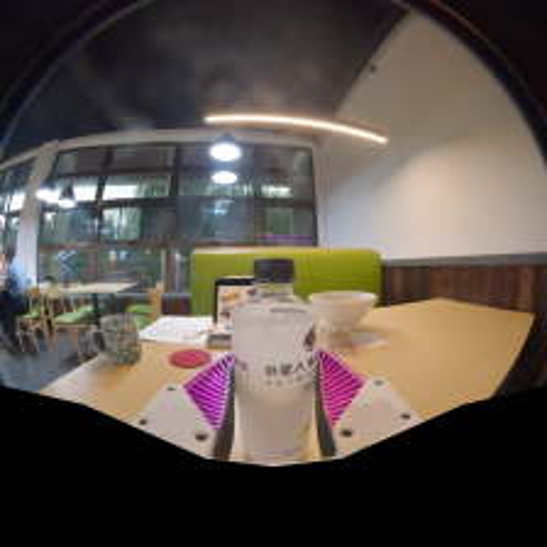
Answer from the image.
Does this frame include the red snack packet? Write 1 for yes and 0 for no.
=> 0
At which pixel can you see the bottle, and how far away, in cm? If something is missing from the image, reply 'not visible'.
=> <272, 362>, 10 cm
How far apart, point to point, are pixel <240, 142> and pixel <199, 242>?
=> 167 cm.
